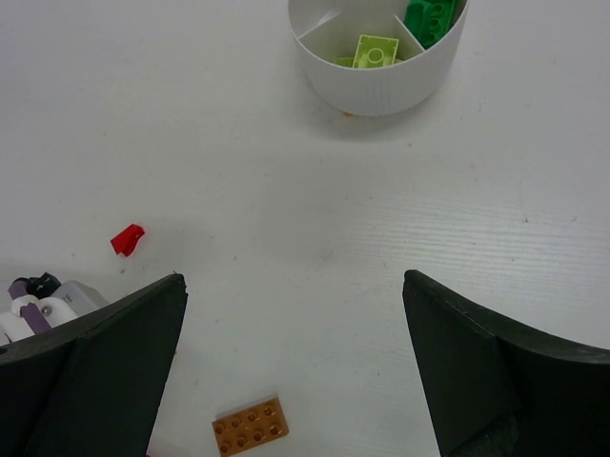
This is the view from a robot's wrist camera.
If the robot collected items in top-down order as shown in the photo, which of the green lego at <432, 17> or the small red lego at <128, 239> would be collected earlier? the green lego
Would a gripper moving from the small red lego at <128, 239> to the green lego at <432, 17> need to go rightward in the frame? yes
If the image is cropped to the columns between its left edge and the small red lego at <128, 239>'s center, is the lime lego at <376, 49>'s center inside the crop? no
